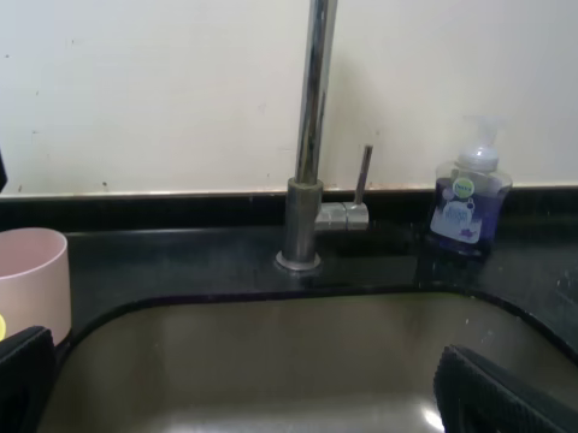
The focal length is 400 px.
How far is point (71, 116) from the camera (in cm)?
43.6
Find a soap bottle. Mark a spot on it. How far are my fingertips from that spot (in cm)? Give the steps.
Where the fingertips would meet: pixel (246, 341), depth ≈ 9.9 cm
Soap bottle: pixel (472, 185), depth ≈ 45.0 cm
Forward = object depth − fingertip depth = 45.0 − 9.9 = 35.1 cm
Right of the fingertips ≈ 26.0 cm
Down from the fingertips ≈ -7.0 cm
Straight-line distance = √(forward² + right² + down²) = √(35.1² + 26.0² + (-7.0)²) = 44.2 cm
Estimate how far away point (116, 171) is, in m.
0.470
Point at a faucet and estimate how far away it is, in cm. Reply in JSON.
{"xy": [312, 215], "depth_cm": 40.9}
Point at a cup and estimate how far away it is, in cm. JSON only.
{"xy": [25, 254], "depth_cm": 32.1}
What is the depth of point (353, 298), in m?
0.402
